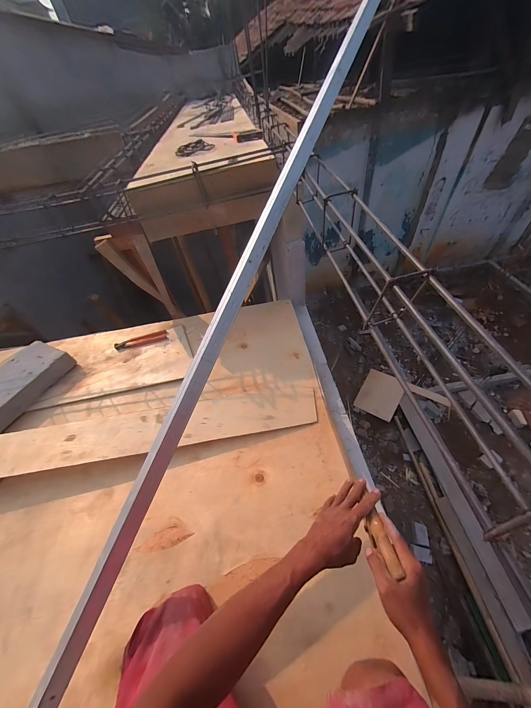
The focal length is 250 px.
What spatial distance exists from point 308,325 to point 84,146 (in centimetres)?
172.4

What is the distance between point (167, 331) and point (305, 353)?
2.062 ft

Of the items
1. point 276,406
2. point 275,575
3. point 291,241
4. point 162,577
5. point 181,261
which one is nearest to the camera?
point 275,575

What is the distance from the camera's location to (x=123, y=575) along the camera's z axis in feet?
1.971

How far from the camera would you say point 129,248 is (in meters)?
1.006

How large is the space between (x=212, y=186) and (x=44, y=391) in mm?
972

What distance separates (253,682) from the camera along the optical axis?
0.477 metres

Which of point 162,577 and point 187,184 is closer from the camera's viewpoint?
point 162,577

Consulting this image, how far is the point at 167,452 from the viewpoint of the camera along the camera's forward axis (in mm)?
481

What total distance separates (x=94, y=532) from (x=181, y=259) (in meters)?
1.736

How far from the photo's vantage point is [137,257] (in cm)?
104.2

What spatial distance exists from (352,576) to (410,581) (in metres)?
0.260

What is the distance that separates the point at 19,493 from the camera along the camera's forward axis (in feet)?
2.499

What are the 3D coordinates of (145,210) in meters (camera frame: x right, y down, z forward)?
(-0.424, -0.507, 0.881)

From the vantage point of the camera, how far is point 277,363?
0.958 metres

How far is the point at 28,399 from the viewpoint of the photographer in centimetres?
90.9

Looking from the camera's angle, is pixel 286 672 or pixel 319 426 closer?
pixel 286 672

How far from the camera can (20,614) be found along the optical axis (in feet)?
1.878

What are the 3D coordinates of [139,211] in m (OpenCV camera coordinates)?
(-0.447, -0.508, 0.885)

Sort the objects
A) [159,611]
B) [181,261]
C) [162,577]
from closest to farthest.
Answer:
[159,611] < [162,577] < [181,261]

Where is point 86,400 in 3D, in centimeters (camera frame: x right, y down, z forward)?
(-67.0, 17.4, 93.2)

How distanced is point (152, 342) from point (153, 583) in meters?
0.809

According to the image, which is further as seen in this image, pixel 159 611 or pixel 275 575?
pixel 159 611
